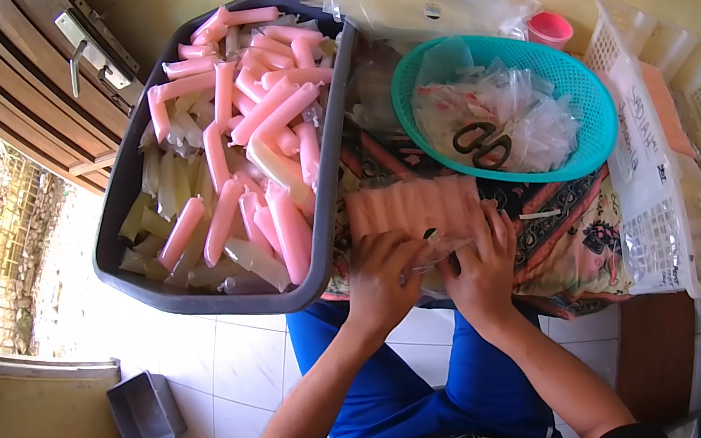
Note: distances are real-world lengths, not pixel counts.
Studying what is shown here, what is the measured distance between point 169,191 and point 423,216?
35.4 cm

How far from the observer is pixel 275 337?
1.119m

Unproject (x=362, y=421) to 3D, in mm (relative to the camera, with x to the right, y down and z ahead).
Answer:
(11, 341, 485)

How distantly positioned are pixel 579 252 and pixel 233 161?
0.512m

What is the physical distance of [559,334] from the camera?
94.9cm

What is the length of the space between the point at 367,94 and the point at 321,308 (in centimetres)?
38.3

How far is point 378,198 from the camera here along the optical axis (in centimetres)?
44.5

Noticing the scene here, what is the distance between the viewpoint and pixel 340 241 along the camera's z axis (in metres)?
0.452

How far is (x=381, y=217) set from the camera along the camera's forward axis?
1.429 ft

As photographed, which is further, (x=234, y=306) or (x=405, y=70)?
(x=405, y=70)

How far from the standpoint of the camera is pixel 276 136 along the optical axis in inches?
16.86

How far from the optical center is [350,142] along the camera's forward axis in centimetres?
49.8

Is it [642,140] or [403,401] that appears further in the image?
[403,401]

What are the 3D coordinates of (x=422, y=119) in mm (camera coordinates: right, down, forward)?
(98, -140, 441)

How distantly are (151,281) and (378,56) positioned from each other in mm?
496

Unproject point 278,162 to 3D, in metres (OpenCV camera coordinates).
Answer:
(-0.090, -0.070, 0.402)

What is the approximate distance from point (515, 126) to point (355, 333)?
358mm

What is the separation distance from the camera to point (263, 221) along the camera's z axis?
0.386 m

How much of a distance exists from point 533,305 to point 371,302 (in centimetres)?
29.2

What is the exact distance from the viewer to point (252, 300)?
30.0cm
